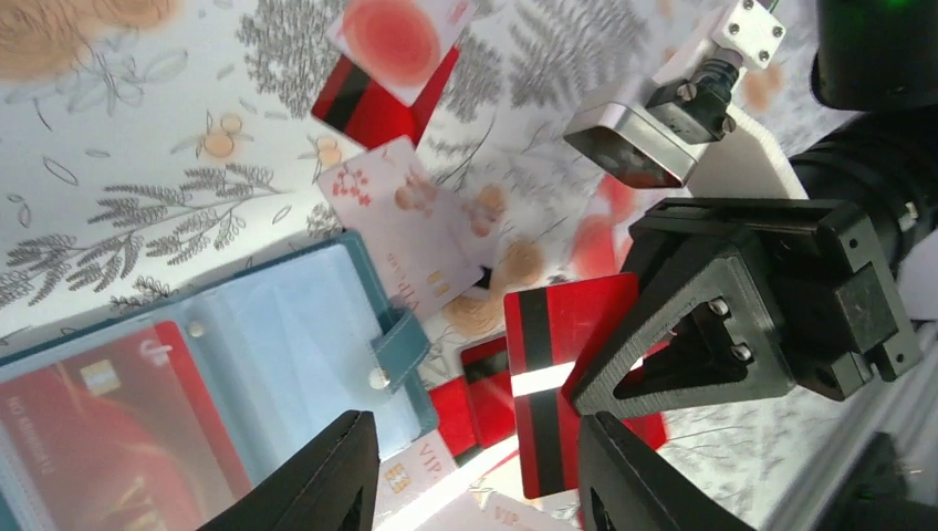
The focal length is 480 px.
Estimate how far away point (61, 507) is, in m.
0.157
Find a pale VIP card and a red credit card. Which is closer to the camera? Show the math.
Pale VIP card: pixel (382, 196), depth ≈ 24.0 cm
Red credit card: pixel (118, 443), depth ≈ 16.6 cm
Compare the depths: 16.6 < 24.0
Closer to the camera: red credit card
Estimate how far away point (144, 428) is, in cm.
17.1
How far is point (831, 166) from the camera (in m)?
0.180
